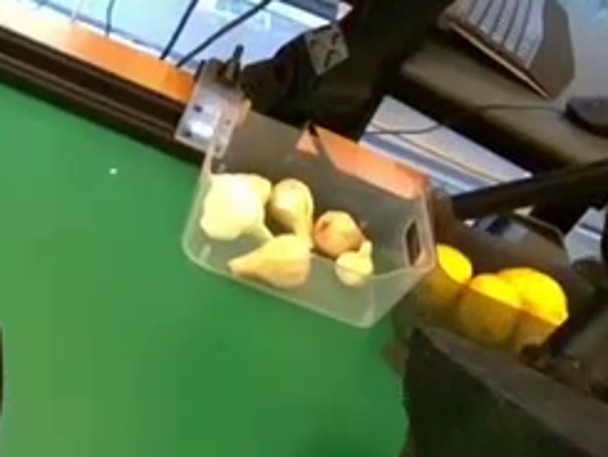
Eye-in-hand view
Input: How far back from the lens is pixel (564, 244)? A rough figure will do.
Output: 87 cm
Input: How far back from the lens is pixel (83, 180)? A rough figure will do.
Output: 66 cm
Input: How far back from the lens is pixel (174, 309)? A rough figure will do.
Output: 60 cm
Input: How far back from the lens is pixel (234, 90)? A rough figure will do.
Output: 80 cm
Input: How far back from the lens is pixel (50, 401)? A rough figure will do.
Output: 49 cm
